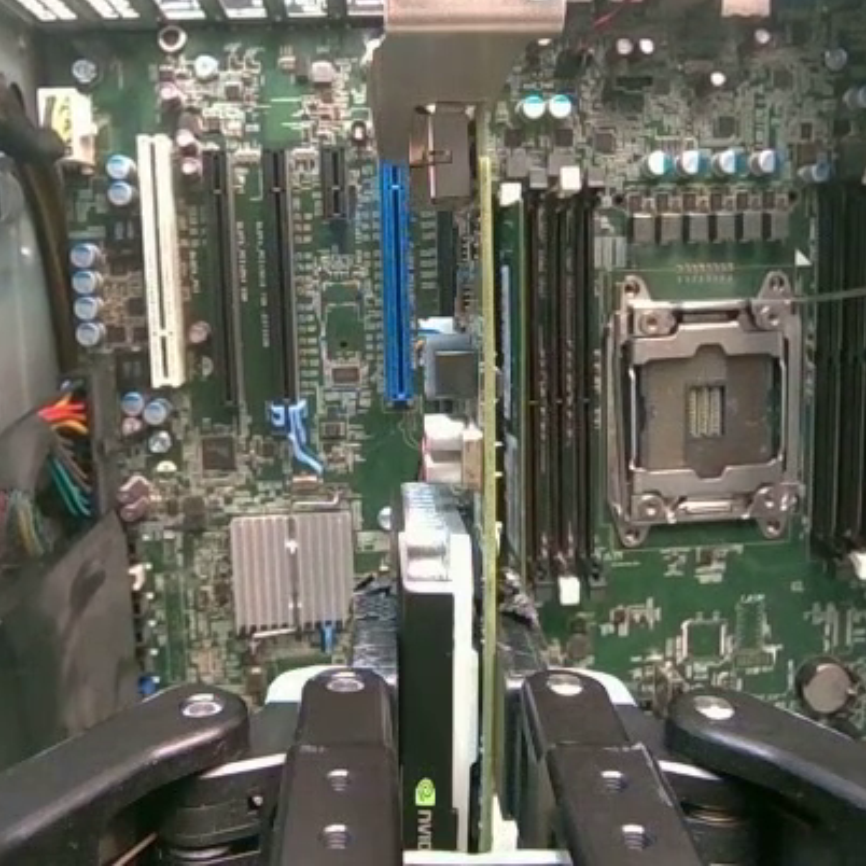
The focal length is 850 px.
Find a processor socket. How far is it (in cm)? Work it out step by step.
Pixel: (705, 375)
Edges: (700, 302), (706, 520)
Size in pixels = sqrt((706 - 700)^2 + (520 - 302)^2) = 218 px
Actual size ≈ 8.2 cm
Distance from the camera = focal length * actual size / size in pixels = 850 * 8.2 / 218 = 32.0 cm
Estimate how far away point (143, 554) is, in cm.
31.2
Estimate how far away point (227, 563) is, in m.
0.315
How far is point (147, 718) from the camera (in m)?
0.096
